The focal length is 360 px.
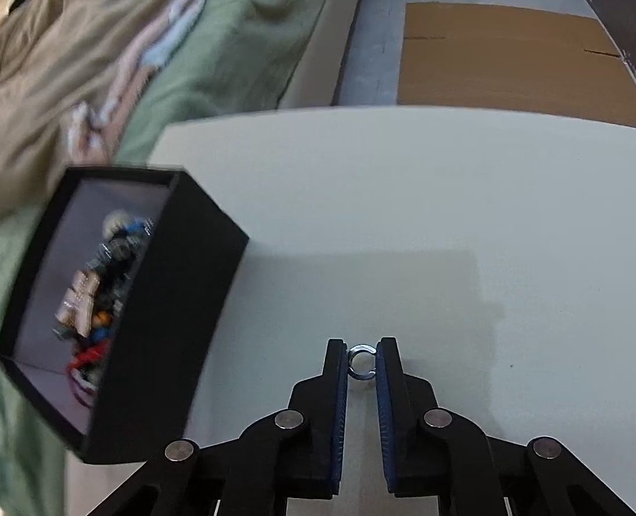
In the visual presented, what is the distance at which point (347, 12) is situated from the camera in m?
0.740

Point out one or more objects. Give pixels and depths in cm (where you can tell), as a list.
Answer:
- white table [527,221]: 13.8 cm
- small silver ring [362,360]

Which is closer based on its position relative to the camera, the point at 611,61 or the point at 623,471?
the point at 623,471

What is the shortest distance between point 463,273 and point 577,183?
77 mm

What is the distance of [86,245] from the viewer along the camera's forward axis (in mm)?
187

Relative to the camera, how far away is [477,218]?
146mm

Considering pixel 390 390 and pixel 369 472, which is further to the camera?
pixel 369 472

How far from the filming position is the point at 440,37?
2.710ft

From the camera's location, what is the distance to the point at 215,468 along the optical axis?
0.067 metres

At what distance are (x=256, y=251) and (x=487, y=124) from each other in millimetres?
136

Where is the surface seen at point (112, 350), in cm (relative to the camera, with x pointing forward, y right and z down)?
(10.9, -7.4, 3.2)

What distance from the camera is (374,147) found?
17.7cm

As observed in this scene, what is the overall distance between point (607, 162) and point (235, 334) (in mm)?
205

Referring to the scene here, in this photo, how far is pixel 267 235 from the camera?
0.176 m

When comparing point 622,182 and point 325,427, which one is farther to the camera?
point 622,182

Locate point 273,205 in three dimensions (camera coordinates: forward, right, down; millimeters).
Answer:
(182, -23, -27)

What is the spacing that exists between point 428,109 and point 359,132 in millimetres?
40

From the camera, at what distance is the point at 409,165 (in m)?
0.167
